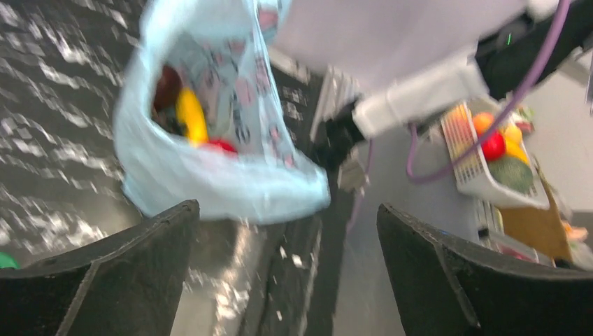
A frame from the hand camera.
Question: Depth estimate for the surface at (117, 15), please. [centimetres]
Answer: ~58 centimetres

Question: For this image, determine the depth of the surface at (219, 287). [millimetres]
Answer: ~440 millimetres

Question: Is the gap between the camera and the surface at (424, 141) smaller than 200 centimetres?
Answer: Yes

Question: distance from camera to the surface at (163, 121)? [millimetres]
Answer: ~500 millimetres

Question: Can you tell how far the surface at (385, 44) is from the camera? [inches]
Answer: ~28 inches

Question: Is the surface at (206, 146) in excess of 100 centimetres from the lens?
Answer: No

